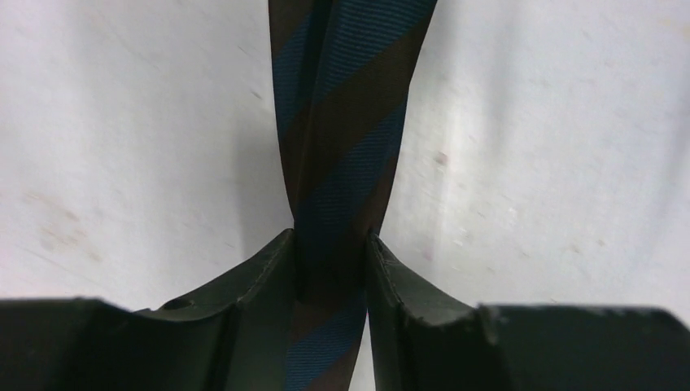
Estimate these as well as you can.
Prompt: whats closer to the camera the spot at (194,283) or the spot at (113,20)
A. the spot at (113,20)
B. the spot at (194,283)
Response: A. the spot at (113,20)

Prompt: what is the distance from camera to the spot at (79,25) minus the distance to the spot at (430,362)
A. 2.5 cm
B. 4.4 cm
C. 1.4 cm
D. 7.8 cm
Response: D. 7.8 cm

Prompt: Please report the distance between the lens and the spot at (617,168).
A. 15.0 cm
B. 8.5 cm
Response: A. 15.0 cm

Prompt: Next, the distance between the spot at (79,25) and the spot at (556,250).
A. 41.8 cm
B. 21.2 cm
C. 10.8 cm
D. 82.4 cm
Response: B. 21.2 cm

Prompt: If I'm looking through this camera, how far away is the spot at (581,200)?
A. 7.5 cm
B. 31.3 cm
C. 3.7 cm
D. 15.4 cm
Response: D. 15.4 cm

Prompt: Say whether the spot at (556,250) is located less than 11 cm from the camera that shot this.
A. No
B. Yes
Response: A. No

